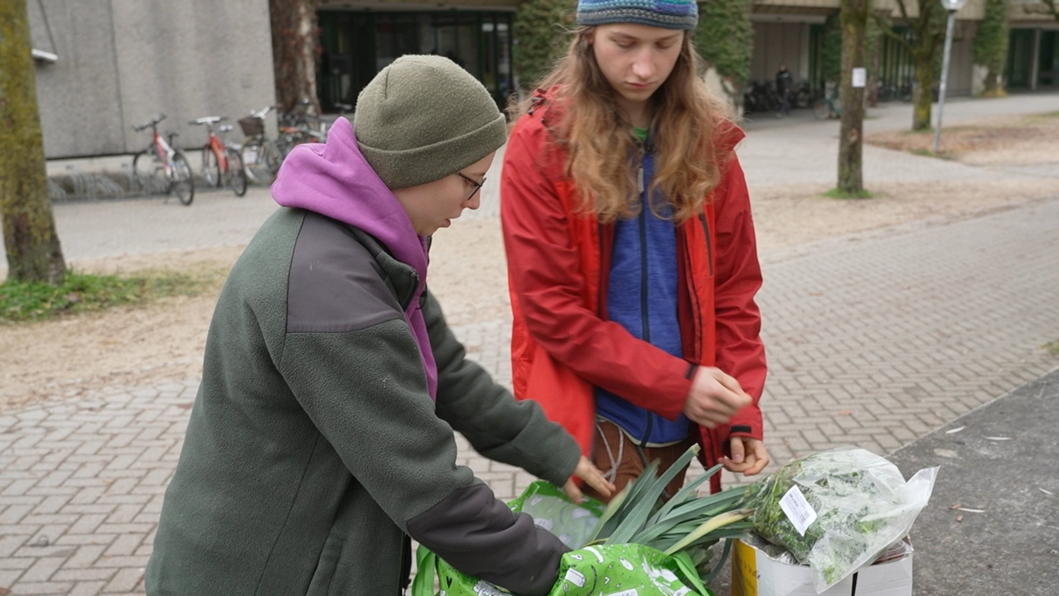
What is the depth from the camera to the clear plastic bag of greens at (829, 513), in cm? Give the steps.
Edges: (744, 498), (929, 498)
Real size parallel to the image plane ≈ 34.6 cm
Size in pixels = 929 - 744 = 185 px
Focal length ≈ 980 px
Distance from the camera = focal length * real size / size in pixels = 980 * 34.6 / 185 = 183.3 cm
